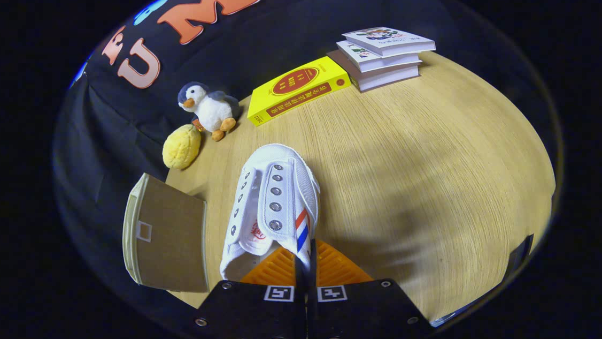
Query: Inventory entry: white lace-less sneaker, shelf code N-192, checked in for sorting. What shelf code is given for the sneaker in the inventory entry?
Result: The shelf code given for the sneaker is N-192.
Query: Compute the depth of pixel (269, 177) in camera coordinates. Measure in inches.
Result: 6.1
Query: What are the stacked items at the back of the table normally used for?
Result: Reading.
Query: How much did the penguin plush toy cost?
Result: Can't tell from the photo.
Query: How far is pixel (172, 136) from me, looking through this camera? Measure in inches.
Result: 18.3
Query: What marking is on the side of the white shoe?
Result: It has red and blue stripes on its side.
